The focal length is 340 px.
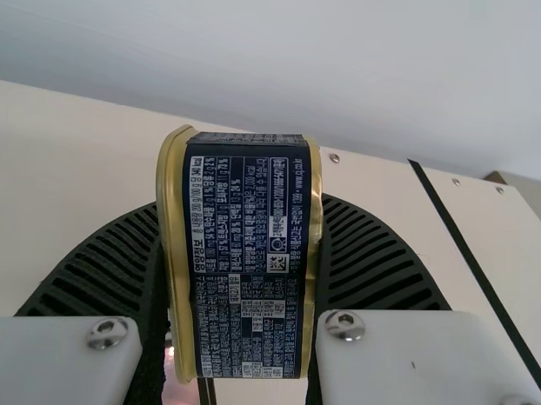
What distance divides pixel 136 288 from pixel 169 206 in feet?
0.079

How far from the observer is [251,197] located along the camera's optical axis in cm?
9.7

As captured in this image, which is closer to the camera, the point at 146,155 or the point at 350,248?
the point at 350,248

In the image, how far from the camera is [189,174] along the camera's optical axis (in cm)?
9.5

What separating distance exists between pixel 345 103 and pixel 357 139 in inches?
2.91

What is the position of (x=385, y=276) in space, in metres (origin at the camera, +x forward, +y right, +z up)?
(0.089, 0.030, -0.019)

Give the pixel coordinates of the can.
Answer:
(249,255)

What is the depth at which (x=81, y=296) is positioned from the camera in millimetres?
83

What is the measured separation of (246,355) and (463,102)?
1.570 feet

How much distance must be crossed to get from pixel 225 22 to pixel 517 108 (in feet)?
1.470

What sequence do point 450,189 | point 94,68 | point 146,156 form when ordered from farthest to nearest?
point 450,189
point 94,68
point 146,156

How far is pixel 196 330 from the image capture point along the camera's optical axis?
0.109m

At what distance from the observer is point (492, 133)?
1.742 ft

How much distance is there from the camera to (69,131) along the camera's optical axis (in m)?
0.250

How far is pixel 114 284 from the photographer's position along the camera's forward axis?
3.43 inches

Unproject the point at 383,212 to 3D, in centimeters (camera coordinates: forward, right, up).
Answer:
(38.3, 12.7, -1.1)

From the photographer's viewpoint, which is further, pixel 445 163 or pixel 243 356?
pixel 445 163

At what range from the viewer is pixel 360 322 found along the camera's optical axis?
68 millimetres
